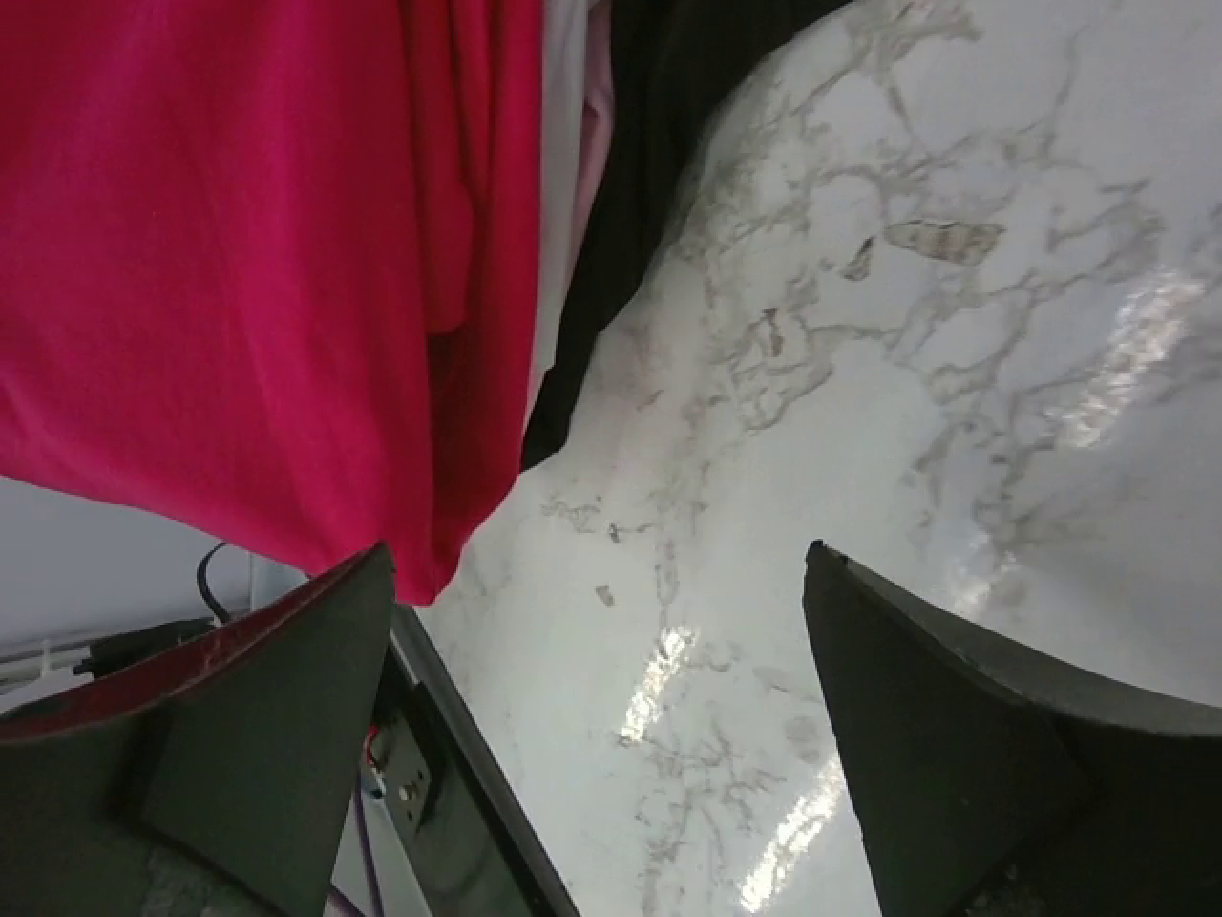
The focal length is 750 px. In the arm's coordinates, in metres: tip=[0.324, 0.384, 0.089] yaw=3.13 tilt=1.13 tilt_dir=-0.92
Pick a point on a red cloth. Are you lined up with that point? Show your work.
Red cloth: pixel (256, 195)
Spot straight below the gripper: (824, 525)
Gap right in the picture ≈ -0.078 m
Gap up in the picture ≈ 0.082 m
Picture right, in the arm's axes = (cos(yaw), sin(yaw)) = (cos(3.13), sin(3.13)) = (-1.000, 0.012)
Picture up, in the arm's axes = (-sin(yaw), cos(yaw)) = (-0.012, -1.000)
Move = gap right × picture right + gap up × picture up = -0.078 × (-1.000, 0.012) + 0.082 × (-0.012, -1.000) = (0.077, -0.083) m
New position = tip + move = (0.324, 0.384) + (0.077, -0.083) = (0.401, 0.301) m
Distance to move = √(0.077² + (-0.083)²) = 0.113 m
Lined up (within 0.02 m)? 0.113 ≥ 0.02, so no
